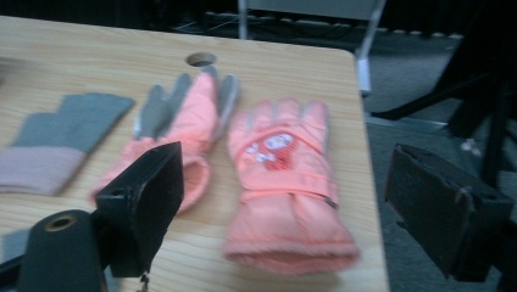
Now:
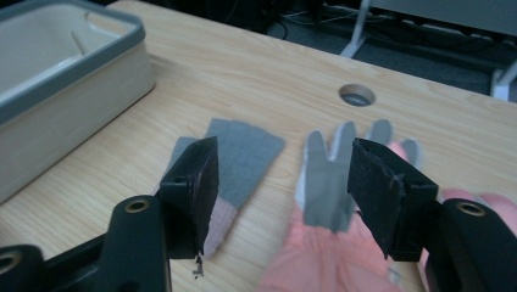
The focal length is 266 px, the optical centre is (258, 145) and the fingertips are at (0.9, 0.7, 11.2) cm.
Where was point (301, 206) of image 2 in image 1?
[135, 132]
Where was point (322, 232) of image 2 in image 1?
[145, 141]
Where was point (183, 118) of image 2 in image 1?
[34, 102]
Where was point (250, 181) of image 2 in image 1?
[98, 132]
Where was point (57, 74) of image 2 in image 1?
out of view
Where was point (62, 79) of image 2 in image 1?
out of view
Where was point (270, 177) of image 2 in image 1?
[120, 127]
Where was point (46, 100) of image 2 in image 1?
out of view
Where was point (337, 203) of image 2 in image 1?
[160, 122]
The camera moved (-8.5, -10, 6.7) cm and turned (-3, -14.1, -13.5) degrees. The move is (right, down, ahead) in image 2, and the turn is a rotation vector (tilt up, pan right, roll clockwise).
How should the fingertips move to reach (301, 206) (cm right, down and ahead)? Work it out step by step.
In image 1: (135, 132)
Lens distortion: small
Corrected for the turn = (135, 132) rotated by (3, 14.1, 13.5) degrees = (214, 100)
Disparity in y = 100 - 206 = -106 px
Pixels from centre = 100 - 145 = -45 px
Depth = (focal length * move down - pixels from centre * move ahead) / disparity = (266 * (-10) - (-45) * 6.7) / (-106) = (-2660 - (-301.5)) / (-106) = -2358.5 / (-106) = 22.2 cm
Right of the camera = (x - centre x) * depth / focal length = (301 - 258) * 22.2 / 266 = 3.6 cm
Down from the camera = (y - centre y) * depth / focal length = (206 - 145) * 22.2 / 266 = 5.1 cm
From the fingertips = (right, down, depth) - fingertips = (3.6, 5.1, 22.2) - (0.9, 0.7, 11.2) = (2.7, 4.4, 11.0) cm
Would closing now pinch that exact spot? no
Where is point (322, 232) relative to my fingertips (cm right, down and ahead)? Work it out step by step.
In image 1: (145, 141)
Lens distortion: small
Corrected for the turn = (145, 141) rotated by (3, 14.1, 13.5) degrees = (221, 111)
Disparity in y = 111 - 232 = -121 px
Pixels from centre = 111 - 145 = -34 px
Depth = (focal length * move down - pixels from centre * move ahead) / disparity = (266 * (-10) - (-34) * 6.7) / (-121) = (-2660 - (-227.8)) / (-121) = -2432.2 / (-121) = 20.1 cm
Right of the camera = (x - centre x) * depth / focal length = (322 - 258) * 20.1 / 266 = 4.8 cm
Down from the camera = (y - centre y) * depth / focal length = (232 - 145) * 20.1 / 266 = 6.6 cm
From the fingertips = (right, down, depth) - fingertips = (4.8, 6.6, 20.1) - (0.9, 0.7, 11.2) = (3.9, 5.9, 8.9) cm
Would closing now pinch that exact spot? no
